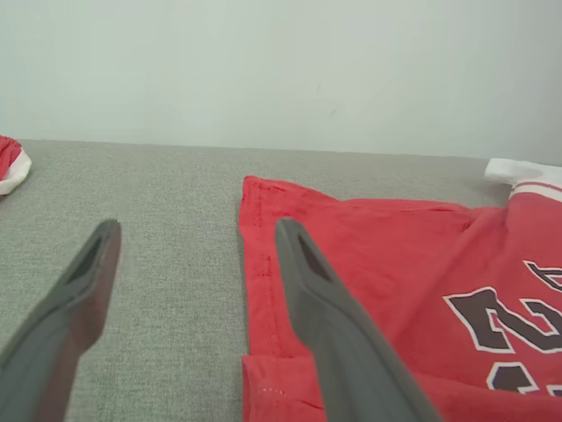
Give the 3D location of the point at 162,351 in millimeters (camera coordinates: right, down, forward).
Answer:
(-63, 77, 199)

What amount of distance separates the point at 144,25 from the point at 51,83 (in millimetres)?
166

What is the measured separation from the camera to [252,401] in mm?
172

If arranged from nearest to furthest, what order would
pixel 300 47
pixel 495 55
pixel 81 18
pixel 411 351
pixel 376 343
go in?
1. pixel 376 343
2. pixel 411 351
3. pixel 81 18
4. pixel 300 47
5. pixel 495 55

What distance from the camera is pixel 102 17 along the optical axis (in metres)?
0.50

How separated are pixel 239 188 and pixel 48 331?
295 mm

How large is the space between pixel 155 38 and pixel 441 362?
0.53m

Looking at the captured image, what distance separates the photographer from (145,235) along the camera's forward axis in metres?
0.27

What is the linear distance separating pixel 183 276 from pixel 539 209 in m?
0.31

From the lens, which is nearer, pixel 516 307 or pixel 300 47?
pixel 516 307

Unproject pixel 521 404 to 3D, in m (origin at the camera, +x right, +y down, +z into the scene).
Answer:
(0.108, 0.088, 0.192)

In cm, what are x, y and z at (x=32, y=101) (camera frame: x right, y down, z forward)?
(-37.6, -17.2, 52.6)

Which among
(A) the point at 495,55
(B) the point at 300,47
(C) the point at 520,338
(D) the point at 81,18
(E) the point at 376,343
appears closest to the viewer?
(E) the point at 376,343

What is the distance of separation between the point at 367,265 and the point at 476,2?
52.9 centimetres

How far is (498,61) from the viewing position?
0.68 meters

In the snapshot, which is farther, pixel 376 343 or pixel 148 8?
pixel 148 8

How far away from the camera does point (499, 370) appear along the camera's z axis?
23.9cm

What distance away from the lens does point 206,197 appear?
0.33 meters

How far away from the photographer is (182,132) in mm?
608

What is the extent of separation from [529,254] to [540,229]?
3.9 cm

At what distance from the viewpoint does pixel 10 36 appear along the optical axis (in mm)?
480

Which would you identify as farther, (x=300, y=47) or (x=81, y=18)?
(x=300, y=47)

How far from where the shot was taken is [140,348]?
7.78 inches
